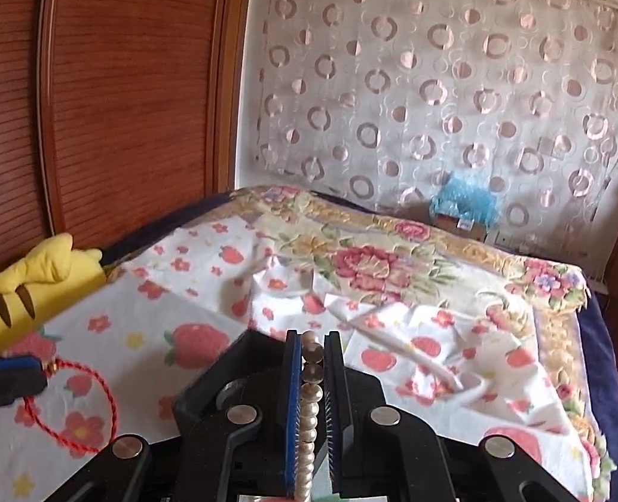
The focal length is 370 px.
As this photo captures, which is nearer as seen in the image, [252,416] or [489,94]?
[252,416]

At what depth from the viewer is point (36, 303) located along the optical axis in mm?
573

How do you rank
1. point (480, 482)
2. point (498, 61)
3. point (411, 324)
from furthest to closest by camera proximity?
point (498, 61) → point (411, 324) → point (480, 482)

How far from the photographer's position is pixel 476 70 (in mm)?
1660

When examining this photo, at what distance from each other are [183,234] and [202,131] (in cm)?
47.6

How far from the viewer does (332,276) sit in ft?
3.621

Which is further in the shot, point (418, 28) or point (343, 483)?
point (418, 28)

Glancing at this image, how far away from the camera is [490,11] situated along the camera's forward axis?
4.845 ft

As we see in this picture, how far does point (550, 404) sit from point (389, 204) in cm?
174.6

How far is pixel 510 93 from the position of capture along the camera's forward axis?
64.07 inches

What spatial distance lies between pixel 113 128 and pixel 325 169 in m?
1.499

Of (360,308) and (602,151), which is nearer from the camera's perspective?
(360,308)

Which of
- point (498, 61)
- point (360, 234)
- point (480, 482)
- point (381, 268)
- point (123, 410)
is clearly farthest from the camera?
point (498, 61)

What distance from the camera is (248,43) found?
2101 mm

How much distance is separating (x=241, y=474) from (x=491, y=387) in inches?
30.02

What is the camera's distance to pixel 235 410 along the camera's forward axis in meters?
0.078

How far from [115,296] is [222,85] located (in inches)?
43.07

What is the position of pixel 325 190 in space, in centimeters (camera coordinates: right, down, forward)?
(10.4, -38.0, 231.5)

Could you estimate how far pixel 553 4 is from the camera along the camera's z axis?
1290 mm

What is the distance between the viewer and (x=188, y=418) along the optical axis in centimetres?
27.1

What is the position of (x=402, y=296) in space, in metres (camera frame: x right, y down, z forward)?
(0.272, 0.133, 1.045)

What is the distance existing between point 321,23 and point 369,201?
1.135 meters

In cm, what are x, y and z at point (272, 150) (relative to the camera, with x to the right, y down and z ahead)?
(-23.8, -66.1, 235.4)
